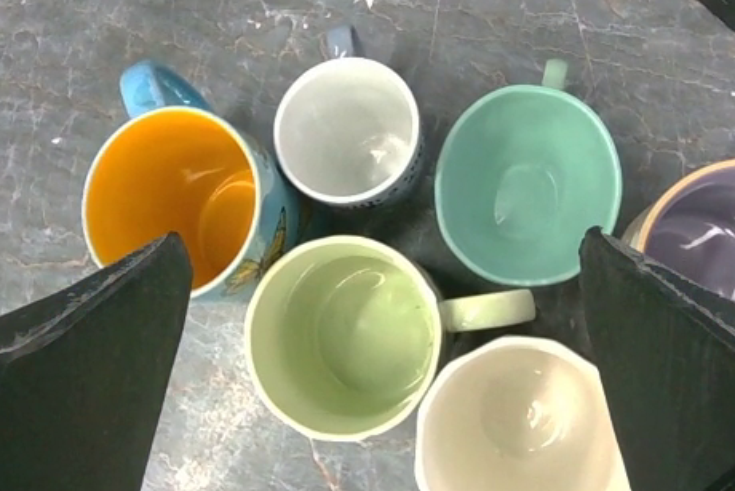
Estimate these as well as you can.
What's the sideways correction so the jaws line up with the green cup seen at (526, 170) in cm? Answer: 7.6 to the right
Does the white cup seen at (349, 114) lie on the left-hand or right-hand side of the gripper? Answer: left
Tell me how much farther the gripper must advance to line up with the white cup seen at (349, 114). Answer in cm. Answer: 15.7
